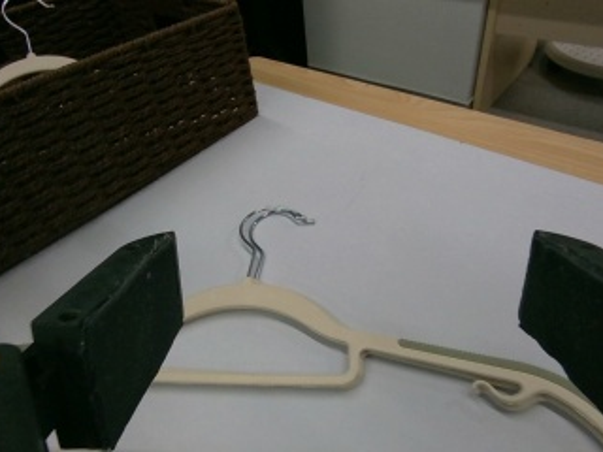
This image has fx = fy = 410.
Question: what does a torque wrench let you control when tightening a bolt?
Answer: how much turning force you apply

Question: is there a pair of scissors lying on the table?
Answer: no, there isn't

Question: How distant is pixel column 191, row 405 from the basket located at column 85, row 132? (in metres)
Answer: 0.231

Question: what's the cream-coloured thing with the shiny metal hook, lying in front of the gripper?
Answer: it's a clothes hanger.

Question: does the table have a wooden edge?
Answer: yes, it does

Question: farther from camera: the basket located at column 85, row 132 or pixel column 108, row 336?
Answer: basket located at column 85, row 132

